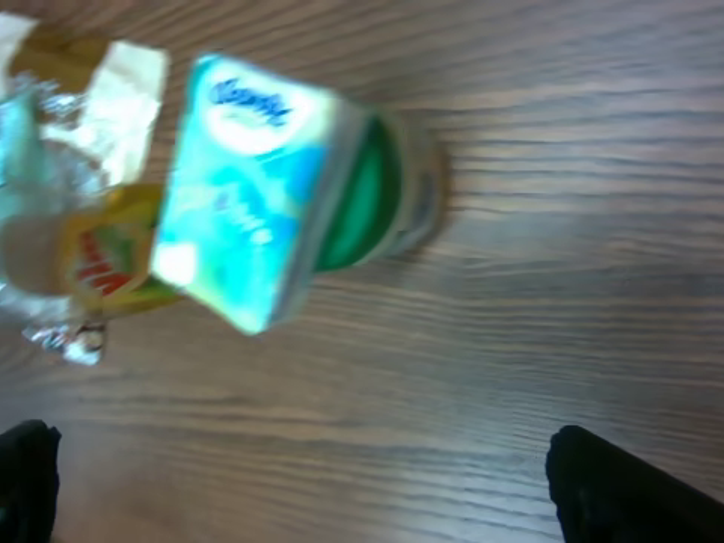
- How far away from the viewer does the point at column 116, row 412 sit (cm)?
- 35 centimeters
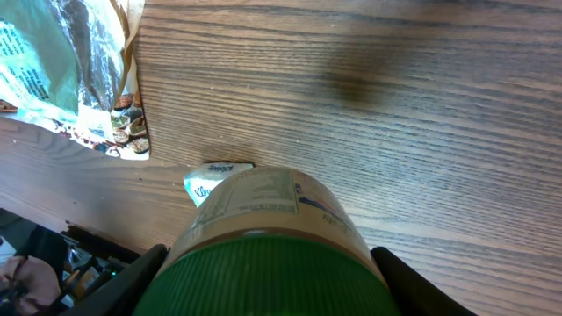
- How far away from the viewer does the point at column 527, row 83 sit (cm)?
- 12 centimeters
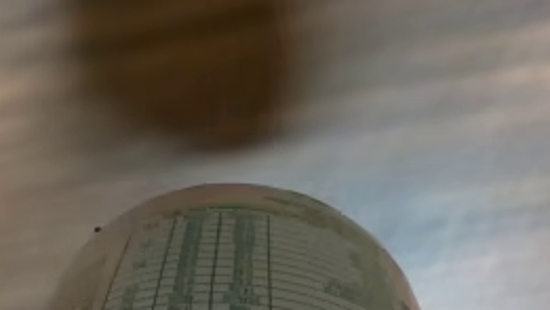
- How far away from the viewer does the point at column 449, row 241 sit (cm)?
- 18 centimeters
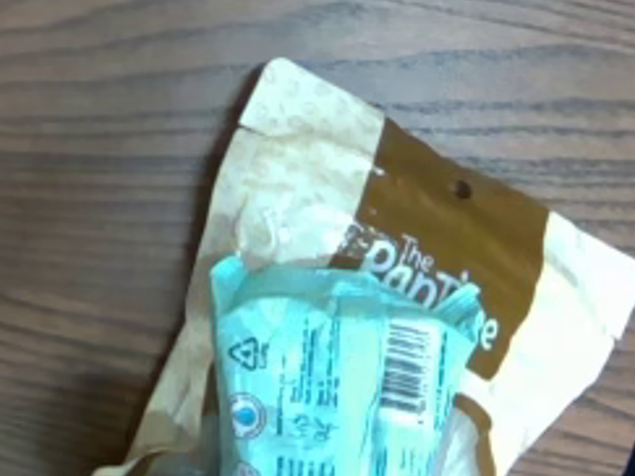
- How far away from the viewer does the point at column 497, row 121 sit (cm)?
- 31 centimeters
